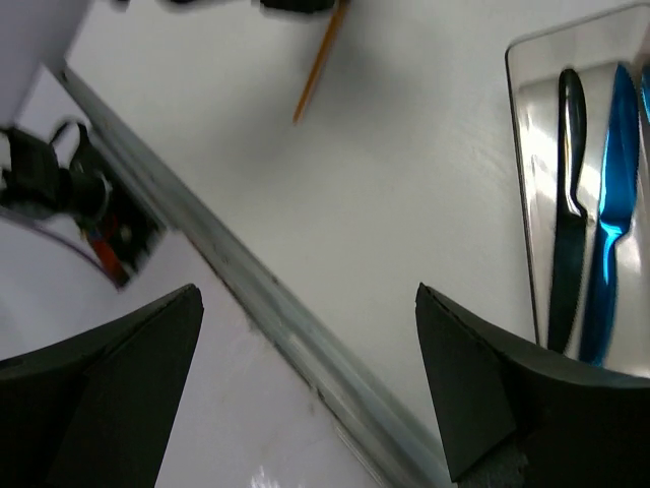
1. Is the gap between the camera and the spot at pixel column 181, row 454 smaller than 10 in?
no
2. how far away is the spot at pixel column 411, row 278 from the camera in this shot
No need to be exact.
approx. 13 in
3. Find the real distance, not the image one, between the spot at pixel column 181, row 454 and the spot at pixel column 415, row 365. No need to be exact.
approx. 11 in
